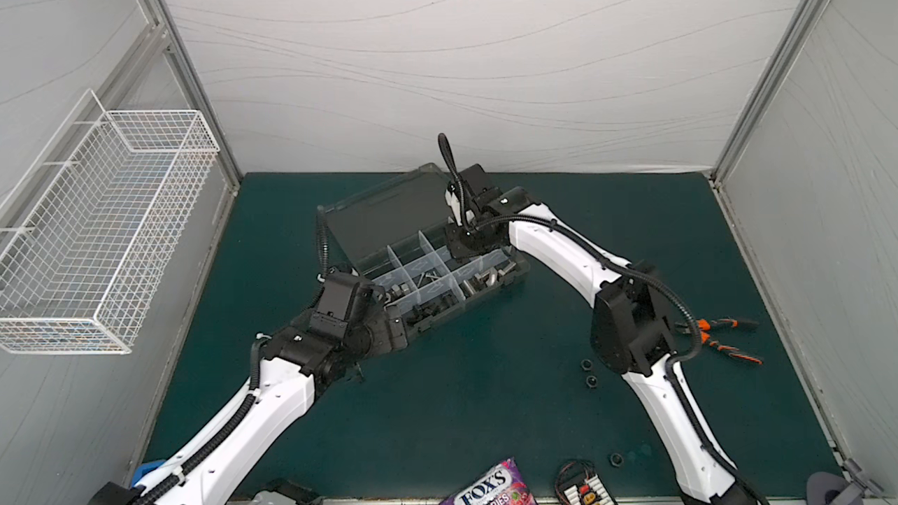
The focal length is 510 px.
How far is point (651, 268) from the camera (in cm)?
64.7
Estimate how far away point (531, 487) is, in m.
0.794
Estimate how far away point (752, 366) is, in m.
0.931
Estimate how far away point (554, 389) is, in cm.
90.2
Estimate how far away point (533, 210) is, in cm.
75.2
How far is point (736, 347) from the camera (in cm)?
94.6
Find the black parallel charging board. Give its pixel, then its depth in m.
(580, 494), 0.778 m
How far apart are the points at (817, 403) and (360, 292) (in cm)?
87.2
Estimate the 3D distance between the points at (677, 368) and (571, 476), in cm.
27.7
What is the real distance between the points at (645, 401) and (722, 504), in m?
0.159
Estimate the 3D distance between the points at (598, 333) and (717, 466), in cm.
23.5
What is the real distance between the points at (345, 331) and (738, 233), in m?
0.982
